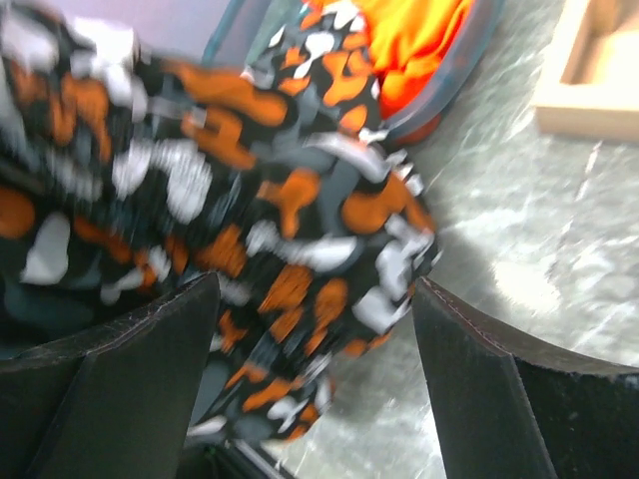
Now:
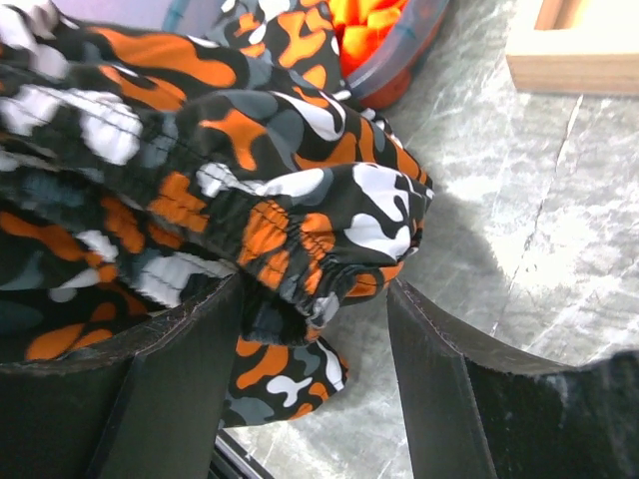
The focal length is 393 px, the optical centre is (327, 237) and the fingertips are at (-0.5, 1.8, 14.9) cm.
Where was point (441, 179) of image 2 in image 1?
[468, 211]
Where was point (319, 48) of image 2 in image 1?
[360, 91]
